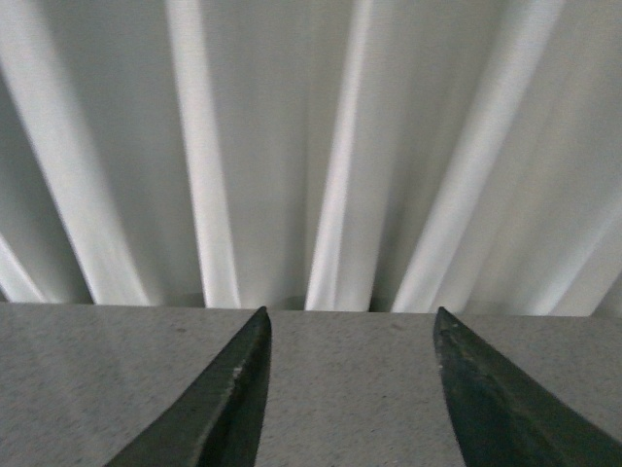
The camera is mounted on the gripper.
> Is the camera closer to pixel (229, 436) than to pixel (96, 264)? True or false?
True.
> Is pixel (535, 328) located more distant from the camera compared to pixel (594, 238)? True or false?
True.
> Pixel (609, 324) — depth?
513 millimetres.
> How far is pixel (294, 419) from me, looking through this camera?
392 millimetres.
